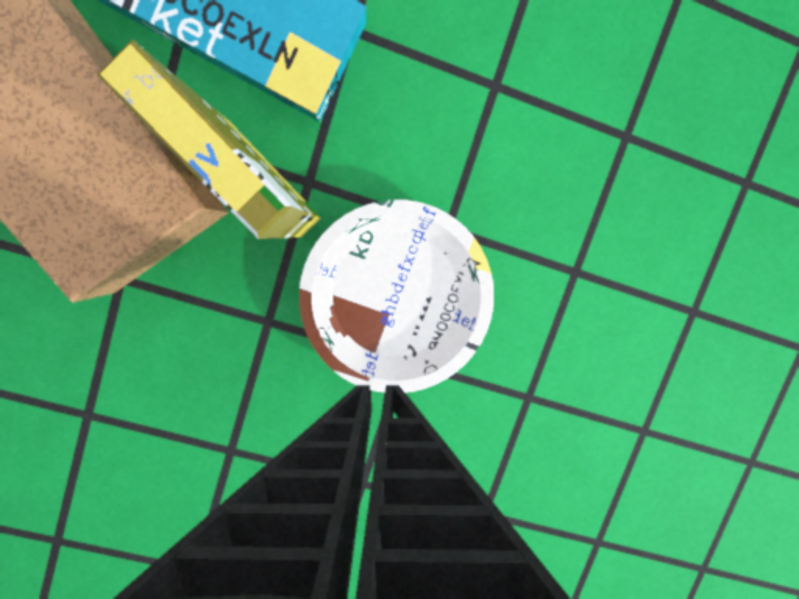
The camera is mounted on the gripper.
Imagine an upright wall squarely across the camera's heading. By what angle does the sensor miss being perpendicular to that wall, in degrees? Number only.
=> 10
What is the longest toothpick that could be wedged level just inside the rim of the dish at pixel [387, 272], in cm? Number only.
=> 5
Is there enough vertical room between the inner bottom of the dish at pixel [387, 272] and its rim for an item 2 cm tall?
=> no
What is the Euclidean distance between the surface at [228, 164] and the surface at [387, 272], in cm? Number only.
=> 7
